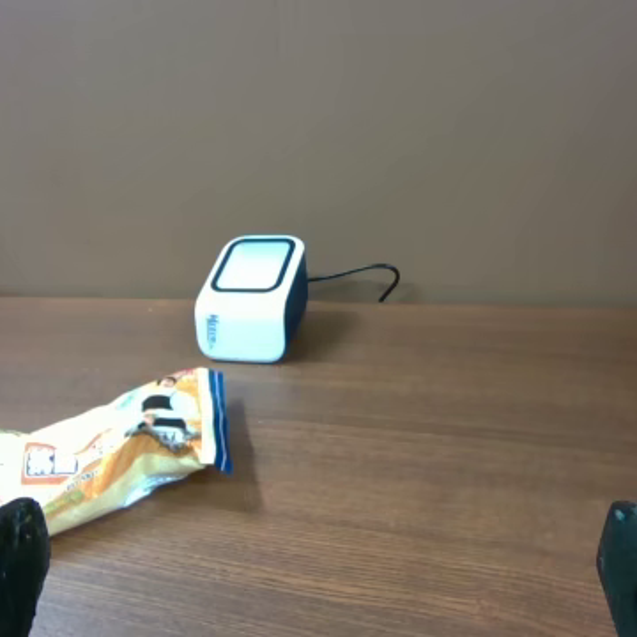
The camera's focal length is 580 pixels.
Need the left-right offset of the packet at 91,462 wrt the fingertips.
a. right 147 millimetres b. left 147 millimetres
b
Along the line the hand is pointing, how far ahead of the fingertips does the packet at 91,462 lie?
a. 1611 millimetres b. 823 millimetres c. 215 millimetres d. 421 millimetres
c
